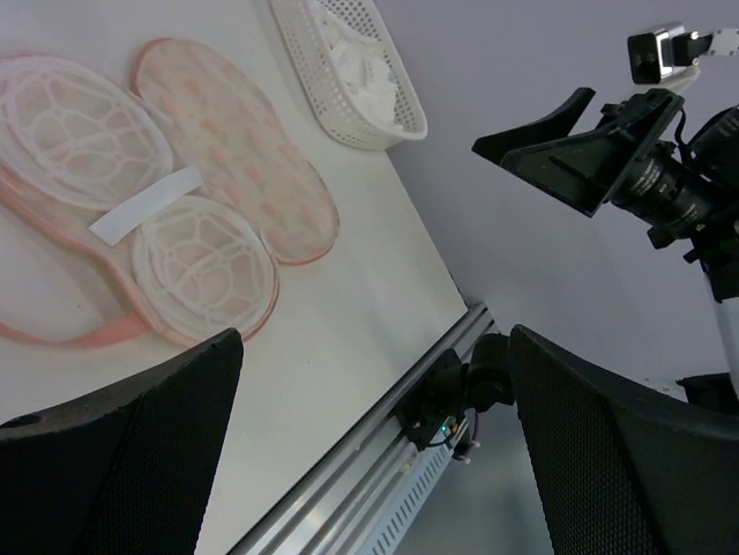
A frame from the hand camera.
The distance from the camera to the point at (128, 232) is 15.2 inches.
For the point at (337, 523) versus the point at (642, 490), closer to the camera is the point at (642, 490).
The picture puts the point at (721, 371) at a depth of 28.7 inches.
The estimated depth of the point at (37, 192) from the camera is 13.6 inches.
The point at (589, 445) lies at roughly 3.6 inches from the camera.
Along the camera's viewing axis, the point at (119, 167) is 16.5 inches out.
